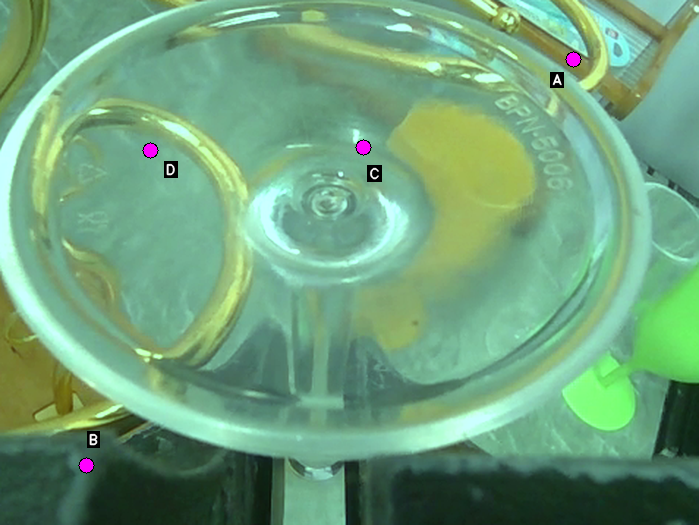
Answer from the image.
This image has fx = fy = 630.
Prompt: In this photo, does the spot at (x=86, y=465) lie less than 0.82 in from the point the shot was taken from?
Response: Nope.

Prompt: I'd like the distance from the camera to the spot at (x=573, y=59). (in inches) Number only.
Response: 19.0

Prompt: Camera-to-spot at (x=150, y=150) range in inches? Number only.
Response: 3.2

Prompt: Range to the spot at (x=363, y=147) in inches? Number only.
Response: 3.4

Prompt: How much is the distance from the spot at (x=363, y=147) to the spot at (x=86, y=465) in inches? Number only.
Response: 2.4

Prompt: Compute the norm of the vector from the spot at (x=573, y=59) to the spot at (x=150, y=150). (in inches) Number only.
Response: 18.5

